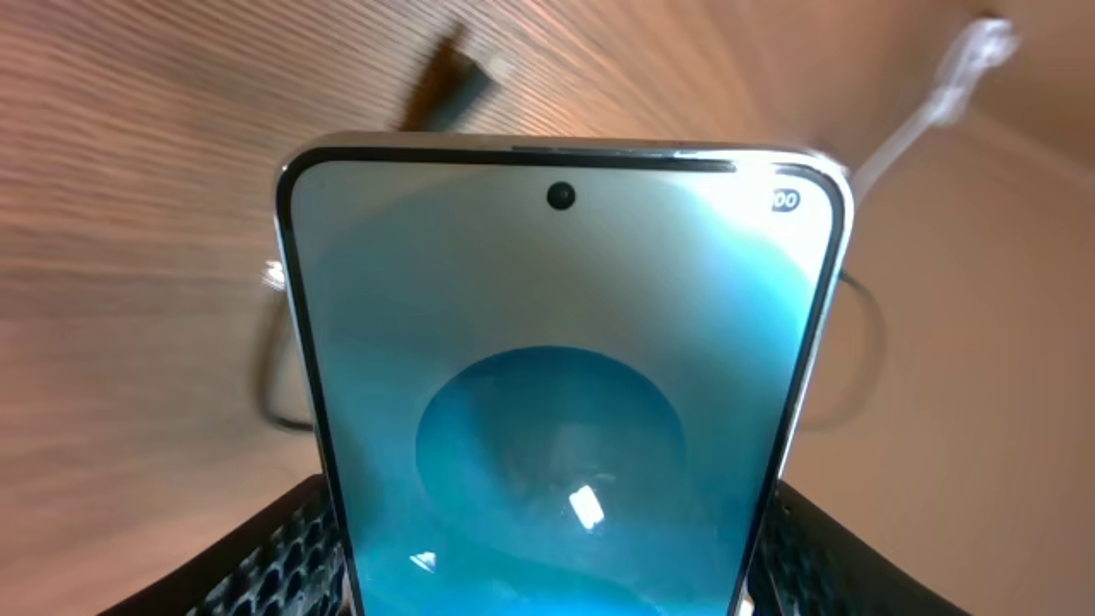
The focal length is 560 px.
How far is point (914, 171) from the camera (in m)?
0.787
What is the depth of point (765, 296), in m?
0.070
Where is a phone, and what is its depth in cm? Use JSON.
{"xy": [560, 291], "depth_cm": 7.1}
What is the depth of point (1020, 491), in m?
0.735
